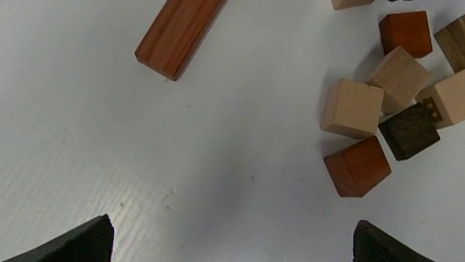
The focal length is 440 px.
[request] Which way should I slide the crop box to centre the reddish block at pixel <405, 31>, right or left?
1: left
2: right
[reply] 2
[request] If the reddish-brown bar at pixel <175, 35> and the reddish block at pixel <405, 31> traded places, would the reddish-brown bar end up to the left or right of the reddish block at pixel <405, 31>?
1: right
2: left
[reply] 1
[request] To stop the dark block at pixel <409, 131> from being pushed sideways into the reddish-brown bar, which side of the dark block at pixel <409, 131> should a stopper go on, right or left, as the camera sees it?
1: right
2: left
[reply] 2
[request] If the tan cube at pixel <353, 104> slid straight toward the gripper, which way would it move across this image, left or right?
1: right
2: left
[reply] 2
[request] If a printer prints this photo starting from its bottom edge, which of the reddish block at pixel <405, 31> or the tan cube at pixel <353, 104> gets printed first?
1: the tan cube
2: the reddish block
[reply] 1
